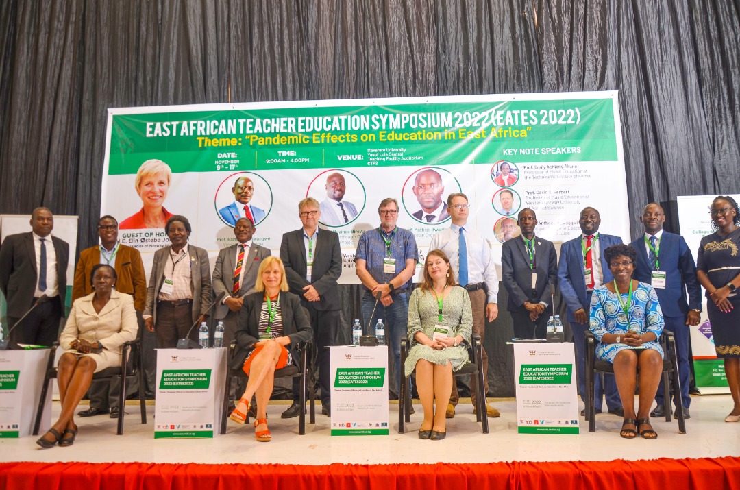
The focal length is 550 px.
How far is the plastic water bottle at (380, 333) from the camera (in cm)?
402.3
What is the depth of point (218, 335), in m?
3.86
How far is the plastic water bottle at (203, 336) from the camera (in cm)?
384.9
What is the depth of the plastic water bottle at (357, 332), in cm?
370.7
